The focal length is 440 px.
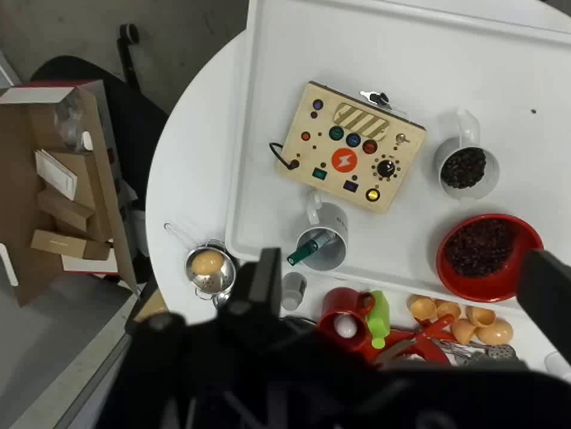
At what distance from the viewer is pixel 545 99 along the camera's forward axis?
0.620 m

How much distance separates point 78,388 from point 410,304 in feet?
4.177

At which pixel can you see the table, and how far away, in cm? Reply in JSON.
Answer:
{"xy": [190, 143], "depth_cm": 75.0}

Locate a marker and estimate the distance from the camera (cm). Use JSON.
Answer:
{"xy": [304, 250], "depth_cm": 68.5}

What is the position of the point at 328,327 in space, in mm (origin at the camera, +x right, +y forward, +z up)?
(78, 797, -207)

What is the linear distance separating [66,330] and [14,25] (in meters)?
1.077

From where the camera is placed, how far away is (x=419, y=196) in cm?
71.2

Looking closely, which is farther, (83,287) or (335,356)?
(83,287)

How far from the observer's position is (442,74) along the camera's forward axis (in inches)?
24.99

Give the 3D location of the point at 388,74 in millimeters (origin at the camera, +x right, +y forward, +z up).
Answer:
(156, 649, 211)

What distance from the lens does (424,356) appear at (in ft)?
2.751

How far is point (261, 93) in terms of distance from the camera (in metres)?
0.689

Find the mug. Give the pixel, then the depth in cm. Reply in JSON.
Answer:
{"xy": [335, 215], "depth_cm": 72.0}

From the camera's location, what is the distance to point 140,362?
95 millimetres

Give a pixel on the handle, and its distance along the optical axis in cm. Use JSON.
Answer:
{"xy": [469, 127], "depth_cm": 65.3}

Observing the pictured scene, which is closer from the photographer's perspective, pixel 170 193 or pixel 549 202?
pixel 549 202

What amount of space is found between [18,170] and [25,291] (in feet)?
0.819

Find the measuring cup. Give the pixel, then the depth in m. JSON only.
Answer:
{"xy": [487, 181], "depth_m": 0.675}

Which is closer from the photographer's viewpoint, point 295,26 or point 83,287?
point 295,26

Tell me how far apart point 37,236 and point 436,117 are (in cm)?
84.1

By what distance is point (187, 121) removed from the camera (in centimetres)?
73.7

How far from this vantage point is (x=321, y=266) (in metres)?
0.711

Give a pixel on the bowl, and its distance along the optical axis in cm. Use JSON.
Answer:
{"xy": [491, 289], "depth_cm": 74.0}
